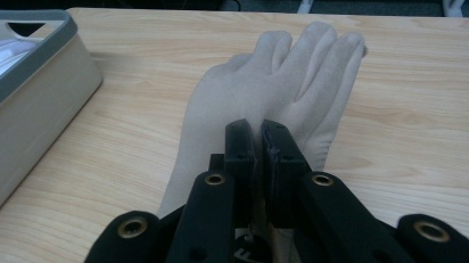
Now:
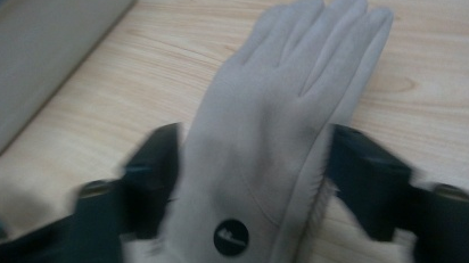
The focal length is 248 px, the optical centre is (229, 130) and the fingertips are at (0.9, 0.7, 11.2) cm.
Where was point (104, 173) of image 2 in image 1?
[83, 244]
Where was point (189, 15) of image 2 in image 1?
[148, 98]
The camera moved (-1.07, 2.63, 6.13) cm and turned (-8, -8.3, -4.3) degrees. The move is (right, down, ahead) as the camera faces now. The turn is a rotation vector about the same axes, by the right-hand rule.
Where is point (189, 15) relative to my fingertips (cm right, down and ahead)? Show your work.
In image 1: (148, 98)
Lens distortion: small
Without the rotation = (148, 98) rotated by (8, 8.3, 4.3) degrees = (188, 59)
Parallax in y = 59 - 15 = 44 px
Pixels from centre = 59 - 130 = -71 px
Depth = (focal length · move down - pixels from centre · move ahead) / parallax = (248 · 2.63 - (-71) · 6.13) / 44 = (652.24 - (-435.23)) / 44 = 1087.47 / 44 = 24.7 cm
Right of the camera = (x - centre x) · depth / focal length = (189 - 229) · 24.7 / 248 = -4.0 cm
Down from the camera = (y - centre y) · depth / focal length = (15 - 130) · 24.7 / 248 = -11.5 cm
Offset = (right, down, depth) - fingertips = (-4.0, -11.5, 24.7) - (0.9, 0.7, 11.2) = (-4.9, -12.2, 13.5) cm
Between the fingers? no
